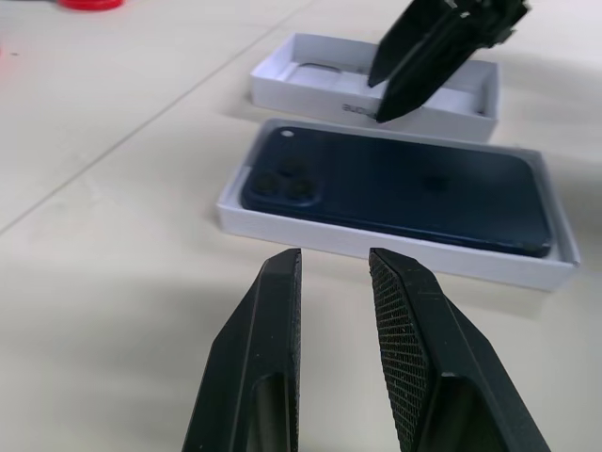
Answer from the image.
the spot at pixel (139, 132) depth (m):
0.275
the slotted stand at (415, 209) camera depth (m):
no slotted stand in view
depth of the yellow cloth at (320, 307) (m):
can't see any yellow cloth
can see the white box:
yep
